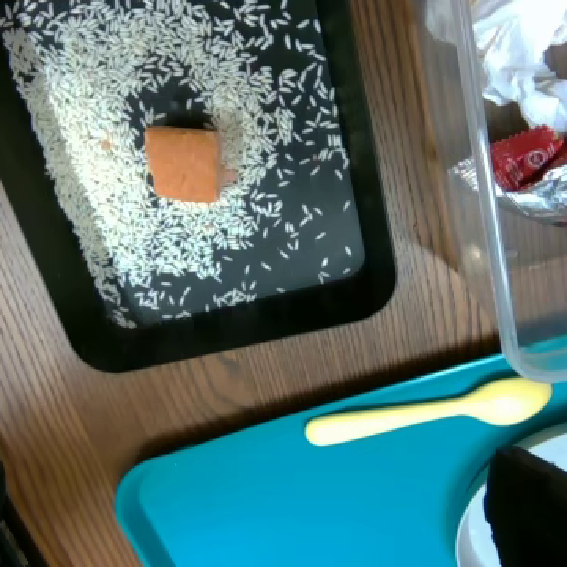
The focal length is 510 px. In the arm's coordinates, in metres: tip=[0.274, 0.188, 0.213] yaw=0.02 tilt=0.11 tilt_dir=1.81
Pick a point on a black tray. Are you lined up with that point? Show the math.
Black tray: at (115, 348)
Going straight down, the gripper lands at: (254, 216)
Error right in the picture ≈ -0.084 m
Error up in the picture ≈ -0.081 m
Picture right, in the arm's axes = (cos(yaw), sin(yaw)) = (cos(0.02), sin(0.02)) = (1.000, 0.020)
Picture up, in the arm's axes = (-sin(yaw), cos(yaw)) = (-0.020, 1.000)
Move = error right × picture right + error up × picture up = -0.084 × (1.000, 0.020) + (-0.081) × (-0.020, 1.000) = (-0.082, -0.083) m
Goal = tip + move = (0.274, 0.188) + (-0.082, -0.083) = (0.192, 0.105) m
Distance to move = √((-0.082)² + (-0.083)²) = 0.117 m
Lined up (within 0.02 m)? 0.117 ≥ 0.02, so no
